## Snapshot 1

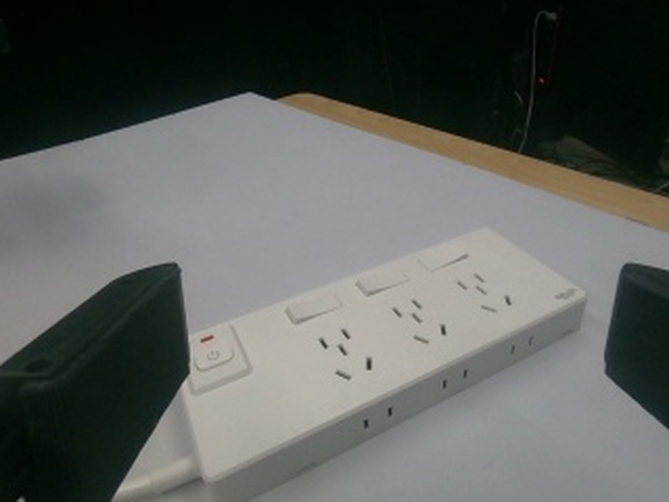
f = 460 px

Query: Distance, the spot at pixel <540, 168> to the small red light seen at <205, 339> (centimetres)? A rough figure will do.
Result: Around 40cm.
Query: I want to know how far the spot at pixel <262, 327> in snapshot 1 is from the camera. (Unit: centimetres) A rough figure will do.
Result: 24cm.
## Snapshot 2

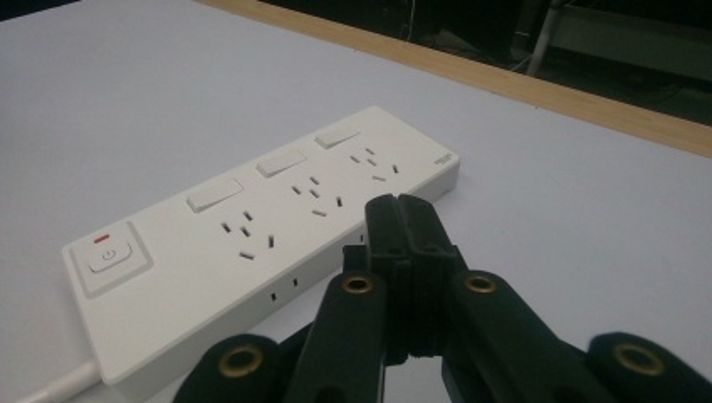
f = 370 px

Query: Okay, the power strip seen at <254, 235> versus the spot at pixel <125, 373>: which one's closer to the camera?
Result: The closer one is the spot at pixel <125, 373>.
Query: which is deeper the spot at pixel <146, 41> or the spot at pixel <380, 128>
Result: The spot at pixel <146, 41>.
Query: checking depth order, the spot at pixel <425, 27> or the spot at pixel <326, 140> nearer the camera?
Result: The spot at pixel <326, 140> is closer.
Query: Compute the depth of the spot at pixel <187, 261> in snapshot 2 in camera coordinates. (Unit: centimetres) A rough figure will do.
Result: That's 18cm.
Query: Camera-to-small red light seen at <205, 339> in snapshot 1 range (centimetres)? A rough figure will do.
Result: 24cm.
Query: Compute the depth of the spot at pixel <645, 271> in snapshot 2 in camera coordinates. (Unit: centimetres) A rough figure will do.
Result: Looks like 21cm.
